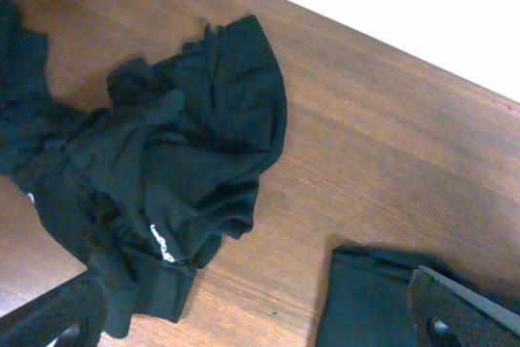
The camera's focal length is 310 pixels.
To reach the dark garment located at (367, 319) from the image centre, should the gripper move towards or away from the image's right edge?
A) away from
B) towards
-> B)
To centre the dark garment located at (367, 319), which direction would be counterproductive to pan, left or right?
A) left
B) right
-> A)
